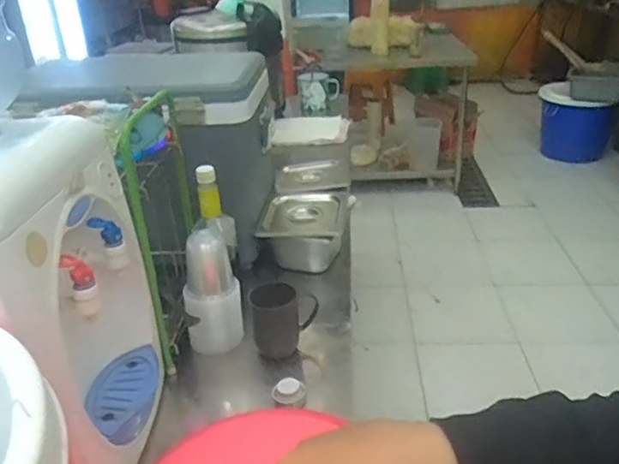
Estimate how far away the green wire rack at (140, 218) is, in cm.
89.6
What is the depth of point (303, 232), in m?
1.124
